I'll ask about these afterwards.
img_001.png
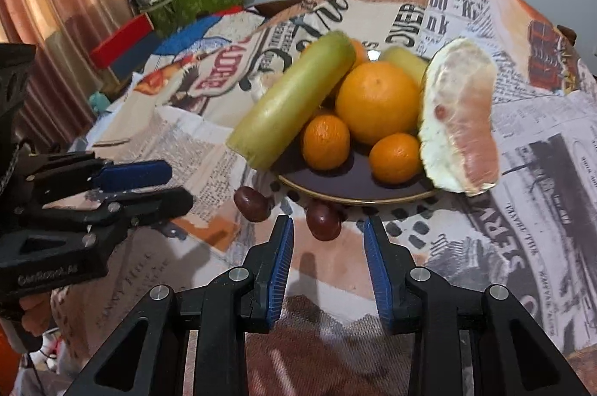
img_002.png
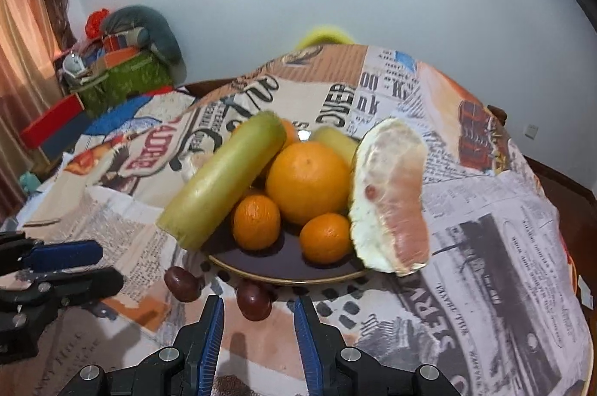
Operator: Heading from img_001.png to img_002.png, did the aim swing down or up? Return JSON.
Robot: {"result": "up"}
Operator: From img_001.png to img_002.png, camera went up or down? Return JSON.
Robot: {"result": "up"}
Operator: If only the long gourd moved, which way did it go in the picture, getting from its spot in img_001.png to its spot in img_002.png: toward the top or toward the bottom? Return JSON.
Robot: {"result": "toward the bottom"}
